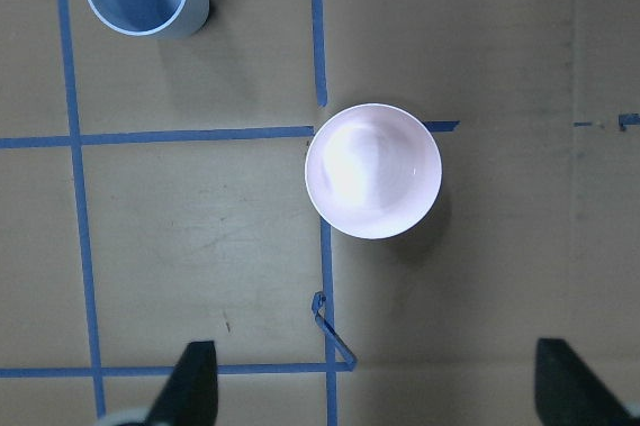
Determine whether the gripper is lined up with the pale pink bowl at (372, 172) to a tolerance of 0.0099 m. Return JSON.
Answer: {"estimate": false}
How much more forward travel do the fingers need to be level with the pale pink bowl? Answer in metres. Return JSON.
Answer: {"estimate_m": 0.338}
